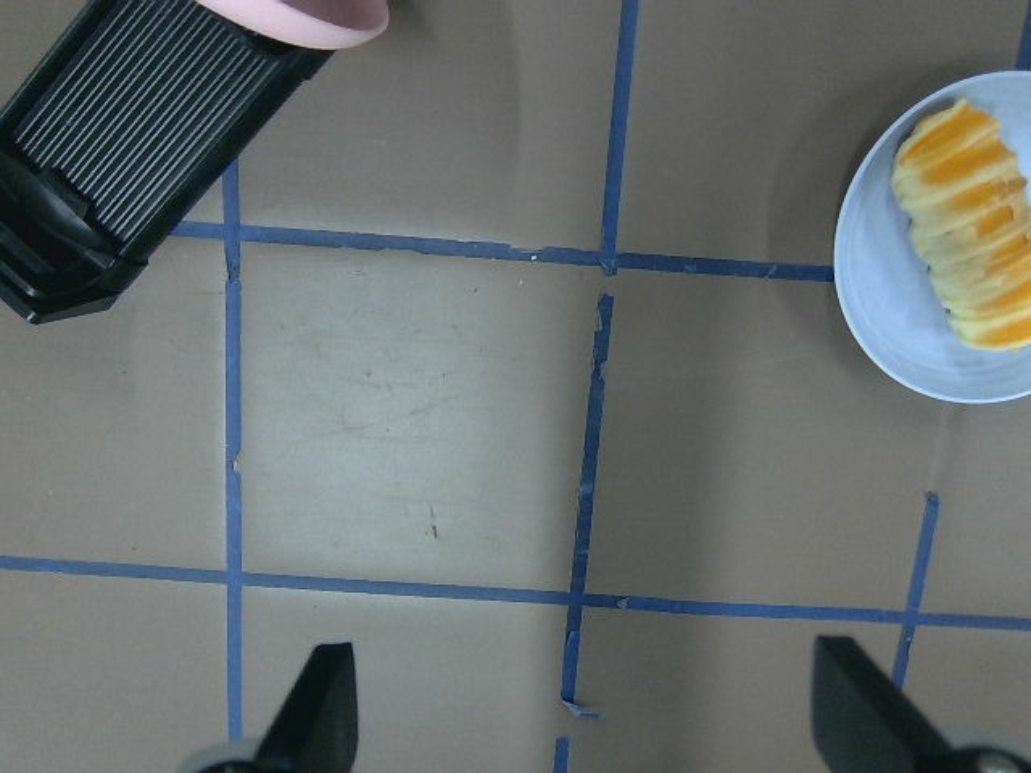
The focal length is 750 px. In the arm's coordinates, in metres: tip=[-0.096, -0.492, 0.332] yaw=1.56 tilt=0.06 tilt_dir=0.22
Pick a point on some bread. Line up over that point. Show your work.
Bread: pixel (972, 224)
Where the gripper would land: (534, 387)
Offset right in the picture ~ 0.254 m
Offset up in the picture ~ 0.097 m
Picture right, in the arm's axes = (cos(yaw), sin(yaw)) = (cos(1.56), sin(1.56)) = (0.011, 1.000)
Picture up, in the arm's axes = (-sin(yaw), cos(yaw)) = (-1.000, 0.011)
Move = offset right * picture right + offset up * picture up = 0.254 * (0.011, 1.000) + 0.097 * (-1.000, 0.011) = (-0.094, 0.255) m
Goal = tip + move = (-0.096, -0.492) + (-0.094, 0.255) = (-0.190, -0.237) m
Length of the move = sqrt((-0.094)**2 + 0.255**2) = 0.272 m
Lined up to begin with (within 0.02 m)? 0.272 >= 0.02, so no
